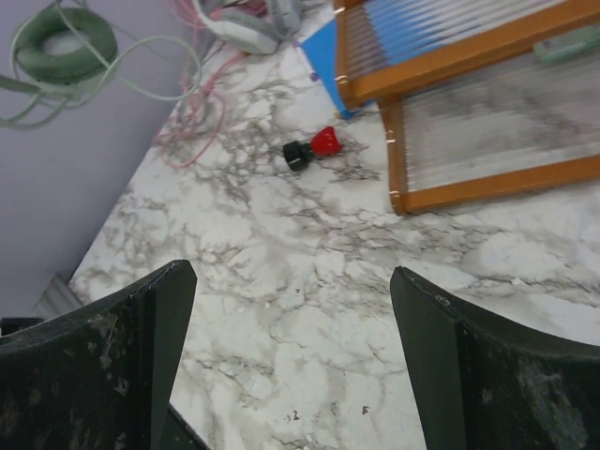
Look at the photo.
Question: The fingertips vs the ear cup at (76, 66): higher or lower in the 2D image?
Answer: lower

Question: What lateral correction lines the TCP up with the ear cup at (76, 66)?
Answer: left 21.4 cm

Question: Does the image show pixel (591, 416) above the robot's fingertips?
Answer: no

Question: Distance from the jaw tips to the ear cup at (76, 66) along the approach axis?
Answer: 26.9 cm

